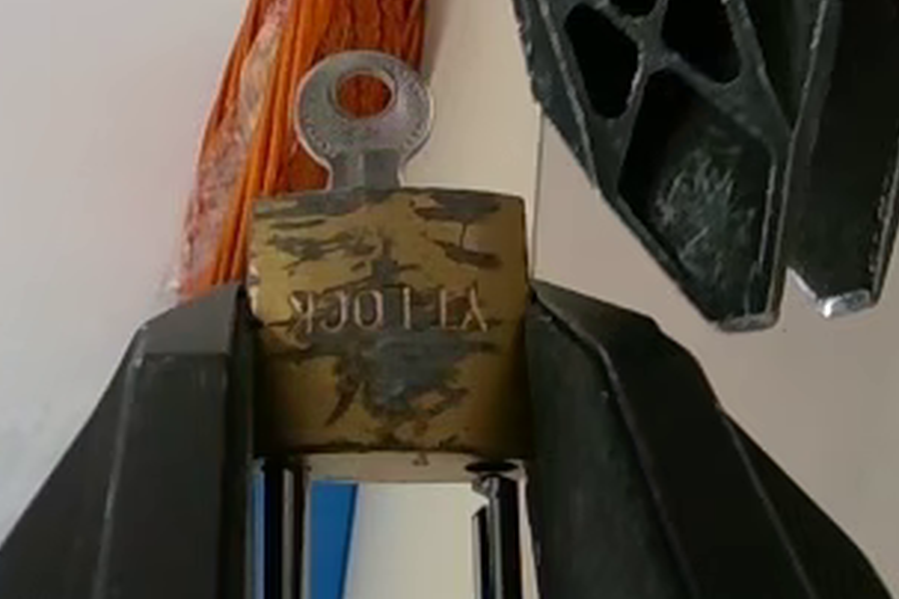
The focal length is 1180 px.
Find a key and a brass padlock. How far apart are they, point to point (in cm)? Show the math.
Key: at (360, 120), depth ≈ 10.5 cm
Brass padlock: at (390, 315), depth ≈ 9.5 cm
Difference across the image ≈ 1.7 cm
Depth difference = 10.5 − 9.5 = 1.0 cm
Total distance = √(difference across the image² + depth difference²) = √(1.7² + 1.0²) = 2.0 cm
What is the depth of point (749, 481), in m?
0.069
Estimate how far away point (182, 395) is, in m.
0.077
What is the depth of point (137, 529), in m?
0.066
